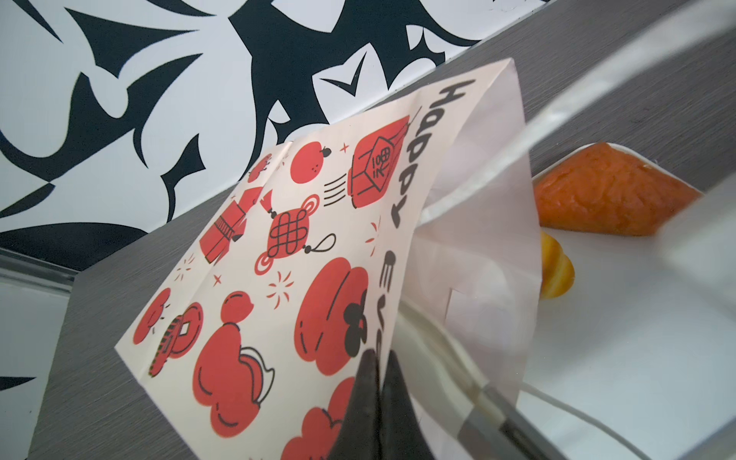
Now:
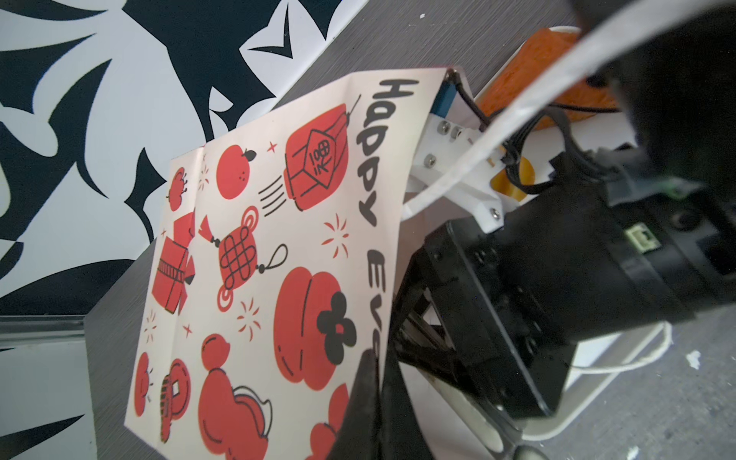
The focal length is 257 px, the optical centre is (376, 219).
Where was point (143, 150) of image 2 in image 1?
[196, 135]
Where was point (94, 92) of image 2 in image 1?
[175, 76]
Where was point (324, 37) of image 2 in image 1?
[388, 87]
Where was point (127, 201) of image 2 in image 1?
[163, 176]
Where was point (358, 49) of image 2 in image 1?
hidden
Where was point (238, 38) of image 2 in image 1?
[314, 68]
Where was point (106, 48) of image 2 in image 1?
[201, 44]
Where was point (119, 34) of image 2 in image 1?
[217, 36]
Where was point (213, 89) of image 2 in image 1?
[277, 102]
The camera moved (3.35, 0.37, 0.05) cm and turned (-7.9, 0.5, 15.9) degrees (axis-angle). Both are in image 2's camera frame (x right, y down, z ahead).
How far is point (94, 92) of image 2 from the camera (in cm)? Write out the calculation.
Match in image 1: (175, 76)
Lens distortion: small, but non-square pixels can throw off triangulation
Depth by eye ≈ 31.3 cm
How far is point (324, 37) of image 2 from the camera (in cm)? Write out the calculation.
Match in image 1: (388, 87)
Lens distortion: small, but non-square pixels can throw off triangulation
Depth by eye ≈ 43.1 cm
